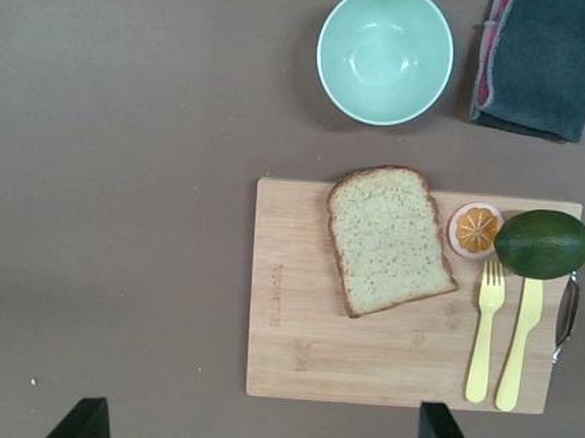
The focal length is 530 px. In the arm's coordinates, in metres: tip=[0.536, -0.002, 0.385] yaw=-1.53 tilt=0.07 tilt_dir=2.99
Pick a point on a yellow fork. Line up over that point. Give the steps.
Yellow fork: pixel (486, 329)
Where the gripper would land: (294, 214)
Gap right in the image ~ 0.201 m
Gap up in the image ~ -0.124 m
Image right, in the arm's axes = (cos(yaw), sin(yaw)) = (cos(-1.53), sin(-1.53)) = (0.041, -0.999)
Image up, in the arm's axes = (-sin(yaw), cos(yaw)) = (0.999, 0.041)
Move = gap right * image right + gap up * image up = 0.201 * (0.041, -0.999) + (-0.124) * (0.999, 0.041) = (-0.116, -0.206) m
Target = tip + move = (0.536, -0.002) + (-0.116, -0.206) = (0.420, -0.208) m
Distance to move = sqrt((-0.116)**2 + (-0.206)**2) = 0.236 m
Lined up already (within 0.02 m)? 0.236 >= 0.02, so no
